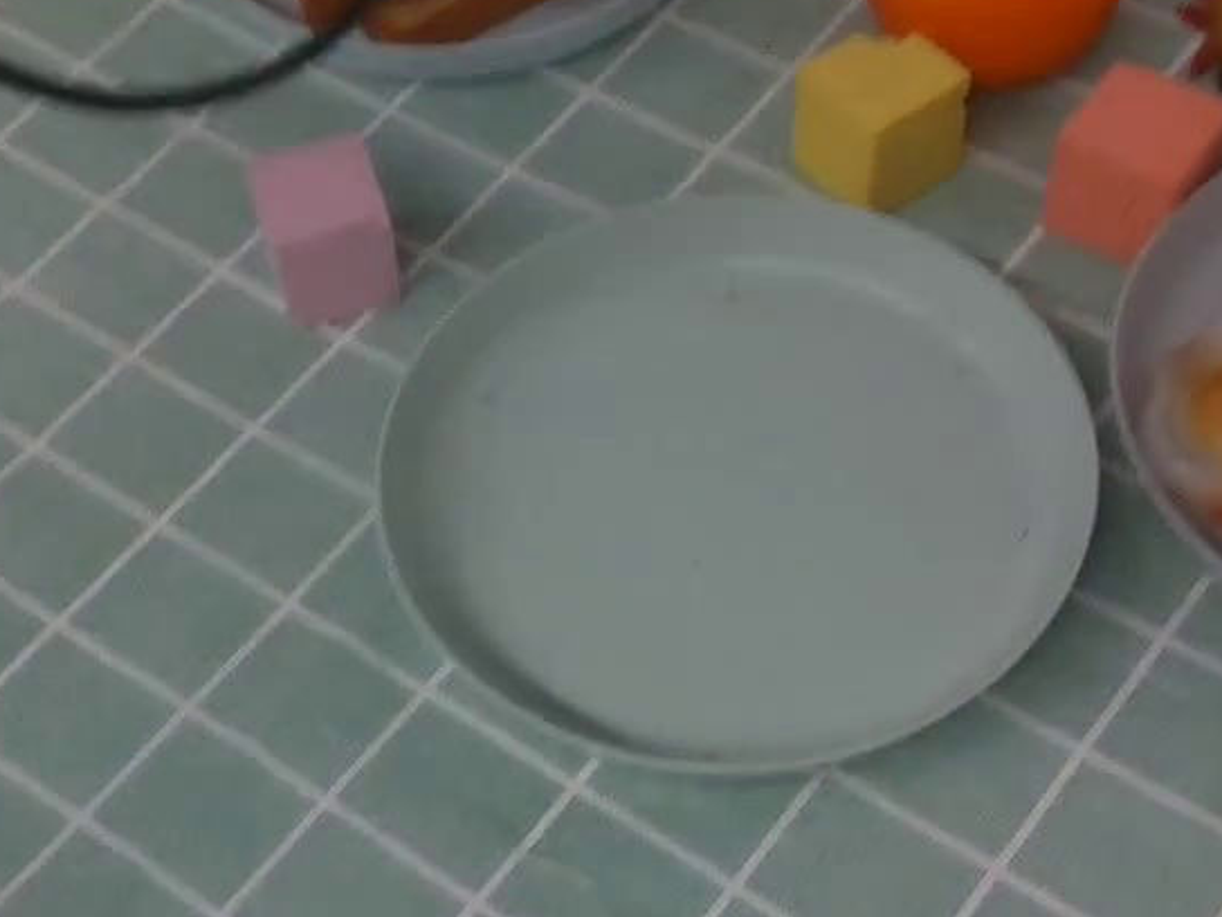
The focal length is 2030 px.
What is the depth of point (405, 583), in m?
0.524
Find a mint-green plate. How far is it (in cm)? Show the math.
Position in the image: (746, 461)
Endpoints: (380, 485), (1095, 485)
Size in the image = 1095 - 380 = 715 px
Real size ~ 18.5 cm
Depth = focal length * real size / size in the image = 2030 * 18.5 / 715 = 52.5 cm
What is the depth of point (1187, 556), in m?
0.525
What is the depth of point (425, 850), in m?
0.501
